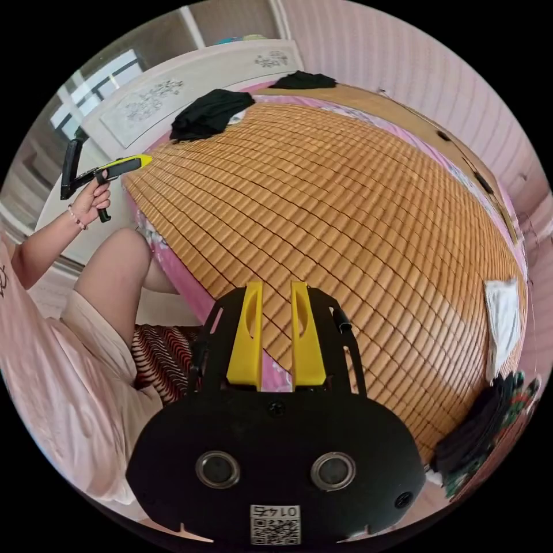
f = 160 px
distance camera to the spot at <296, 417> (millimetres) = 42
